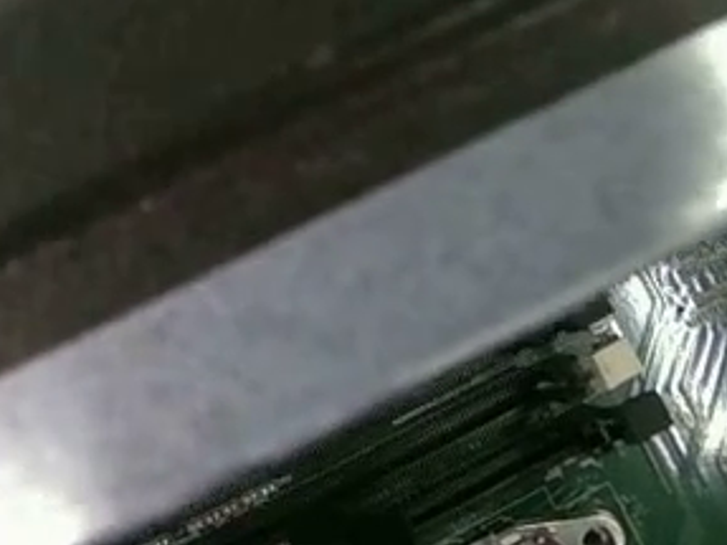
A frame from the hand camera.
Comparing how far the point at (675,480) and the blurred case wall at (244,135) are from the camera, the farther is the point at (675,480).
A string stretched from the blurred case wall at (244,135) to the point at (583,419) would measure sixteen centimetres.
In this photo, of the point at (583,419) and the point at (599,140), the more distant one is the point at (583,419).
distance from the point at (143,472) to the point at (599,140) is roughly two centimetres
